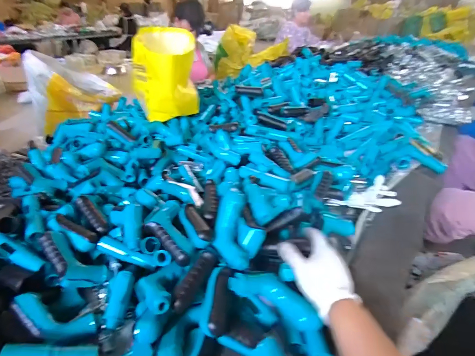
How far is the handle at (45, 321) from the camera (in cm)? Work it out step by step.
Edges: (10, 305), (95, 334)
Real size ≈ 13.7 cm
Size in the image = √((95 − 10)² + (334 − 305)²) = 90 px
Focal length ≈ 290 px
Distance from the camera = focal length × real size ÷ size in the image = 290 × 13.7 ÷ 90 = 44.1 cm
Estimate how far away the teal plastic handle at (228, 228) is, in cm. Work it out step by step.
Edges: (231, 187), (236, 269)
Real size ≈ 14.9 cm
Size in the image = √((236 − 231)² + (269 − 187)²) = 82 px
Distance from the camera = focal length × real size ÷ size in the image = 290 × 14.9 ÷ 82 = 52.7 cm
